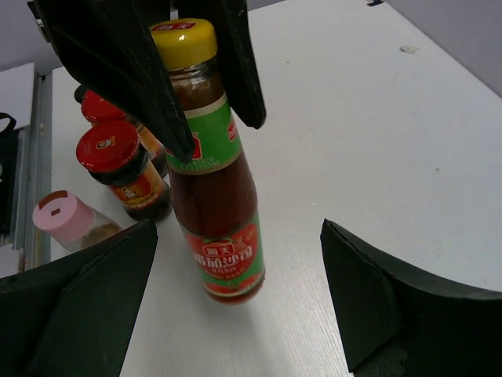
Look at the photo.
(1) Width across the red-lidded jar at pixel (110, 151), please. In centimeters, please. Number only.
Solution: 5.6
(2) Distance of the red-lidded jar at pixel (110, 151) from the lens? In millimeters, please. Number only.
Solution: 313
